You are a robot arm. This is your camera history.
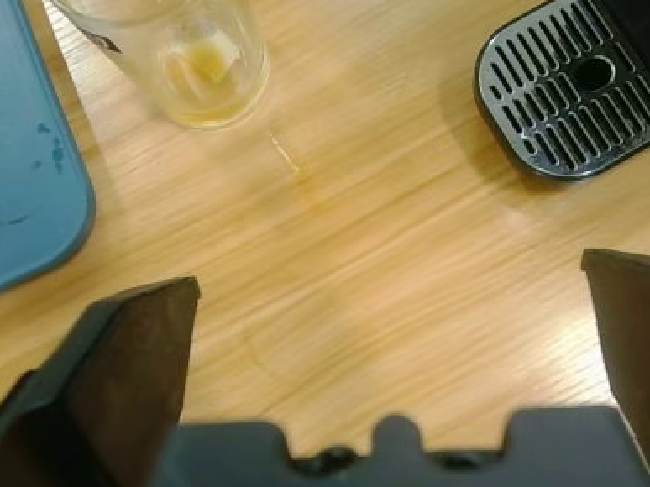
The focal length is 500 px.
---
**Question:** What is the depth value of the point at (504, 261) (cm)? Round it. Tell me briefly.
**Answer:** 24 cm from the camera.

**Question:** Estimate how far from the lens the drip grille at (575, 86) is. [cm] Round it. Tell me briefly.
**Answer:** 23 cm, roughly.

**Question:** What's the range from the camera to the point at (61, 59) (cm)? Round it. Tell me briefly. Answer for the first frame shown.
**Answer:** 30 cm from the camera.

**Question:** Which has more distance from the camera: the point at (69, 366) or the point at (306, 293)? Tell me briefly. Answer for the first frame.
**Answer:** the point at (306, 293)

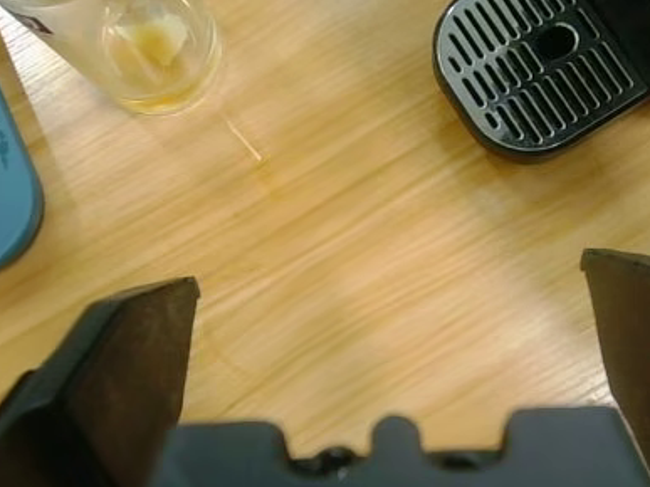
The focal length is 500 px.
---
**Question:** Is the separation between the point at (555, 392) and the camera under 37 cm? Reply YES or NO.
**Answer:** YES

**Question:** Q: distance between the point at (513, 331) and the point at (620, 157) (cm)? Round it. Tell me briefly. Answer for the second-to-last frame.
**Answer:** 9 cm

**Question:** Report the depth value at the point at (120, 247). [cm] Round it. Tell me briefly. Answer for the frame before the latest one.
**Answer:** Around 27 cm.

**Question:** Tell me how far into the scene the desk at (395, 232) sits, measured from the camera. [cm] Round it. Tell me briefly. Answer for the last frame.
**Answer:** About 24 cm from the camera.

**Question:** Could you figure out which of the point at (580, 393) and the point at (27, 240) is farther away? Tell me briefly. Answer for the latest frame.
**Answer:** The farther one is the point at (27, 240).

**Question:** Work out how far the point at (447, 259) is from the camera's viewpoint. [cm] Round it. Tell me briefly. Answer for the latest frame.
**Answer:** 23 cm.

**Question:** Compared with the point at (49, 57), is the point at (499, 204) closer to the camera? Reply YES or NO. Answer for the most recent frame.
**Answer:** YES

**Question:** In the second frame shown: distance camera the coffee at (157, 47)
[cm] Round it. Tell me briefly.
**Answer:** 22 cm.

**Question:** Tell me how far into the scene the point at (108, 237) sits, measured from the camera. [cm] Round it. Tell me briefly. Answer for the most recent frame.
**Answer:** Its depth is about 26 cm.

